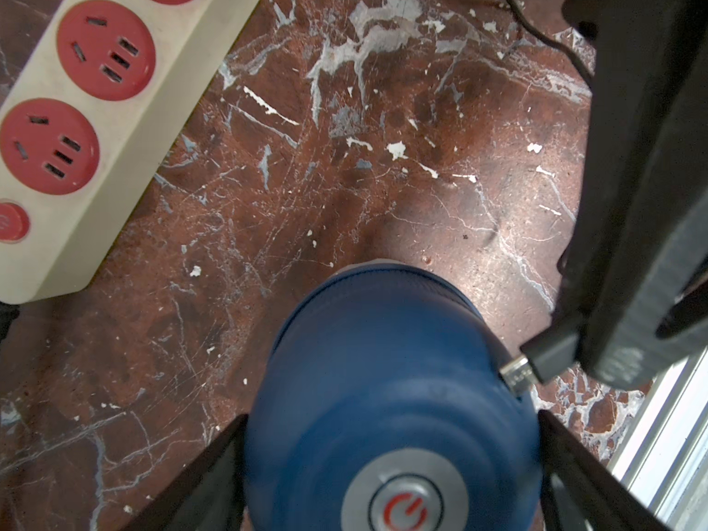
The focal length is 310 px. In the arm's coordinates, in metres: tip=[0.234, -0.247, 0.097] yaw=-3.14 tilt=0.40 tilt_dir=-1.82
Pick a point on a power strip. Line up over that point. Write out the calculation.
Power strip: pixel (33, 230)
Going straight down, the gripper lands at: (388, 429)
Offset right in the image: about -0.147 m
Offset up in the image: about 0.057 m
Image right, in the arm's axes = (cos(yaw), sin(yaw)) = (cos(-3.14), sin(-3.14)) = (-1.000, -0.002)
Image up, in the arm's axes = (-sin(yaw), cos(yaw)) = (0.002, -1.000)
Move = offset right * image right + offset up * image up = -0.147 * (-1.000, -0.002) + 0.057 * (0.002, -1.000) = (0.147, -0.057) m
Goal = tip + move = (0.234, -0.247) + (0.147, -0.057) = (0.381, -0.304) m
Length of the move = sqrt(0.147^2 + (-0.057)^2) = 0.158 m
Lined up to begin with (within 0.02 m)? 0.158 >= 0.02, so no
